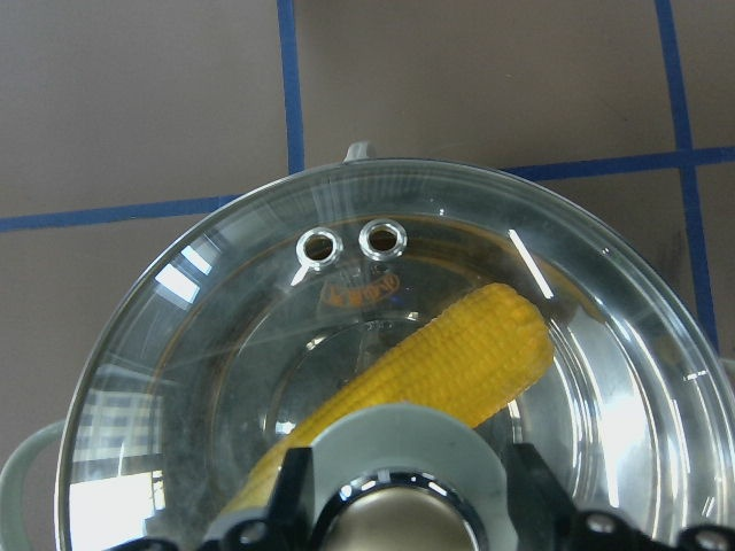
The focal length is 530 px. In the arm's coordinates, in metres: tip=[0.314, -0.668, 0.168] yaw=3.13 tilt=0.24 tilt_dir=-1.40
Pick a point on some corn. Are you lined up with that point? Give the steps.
Corn: pixel (465, 364)
Where the gripper would land: (410, 471)
Offset right in the picture ~ 0.027 m
Offset up in the picture ~ 0.029 m
Picture right, in the arm's axes = (cos(yaw), sin(yaw)) = (cos(3.13), sin(3.13)) = (-1.000, 0.012)
Picture up, in the arm's axes = (-sin(yaw), cos(yaw)) = (-0.012, -1.000)
Move = offset right * picture right + offset up * picture up = 0.027 * (-1.000, 0.012) + 0.029 * (-0.012, -1.000) = (-0.027, -0.029) m
New position = tip + move = (0.314, -0.668) + (-0.027, -0.029) = (0.287, -0.697) m
Distance to move = sqrt((-0.027)**2 + (-0.029)**2) = 0.040 m
Lined up (within 0.02 m)? 0.040 >= 0.02, so no
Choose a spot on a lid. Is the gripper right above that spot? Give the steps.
Lid: pixel (292, 243)
Where the gripper would land: (410, 471)
Offset right in the picture ~ -0.046 m
Offset up in the picture ~ 0.080 m
Picture right, in the arm's axes = (cos(yaw), sin(yaw)) = (cos(3.13), sin(3.13)) = (-1.000, 0.012)
Picture up, in the arm's axes = (-sin(yaw), cos(yaw)) = (-0.012, -1.000)
Move = offset right * picture right + offset up * picture up = -0.046 * (-1.000, 0.012) + 0.080 * (-0.012, -1.000) = (0.045, -0.081) m
New position = tip + move = (0.314, -0.668) + (0.045, -0.081) = (0.359, -0.749) m
Distance to move = sqrt(0.045**2 + (-0.081)**2) = 0.093 m
Lined up (within 0.02 m)? 0.093 >= 0.02, so no
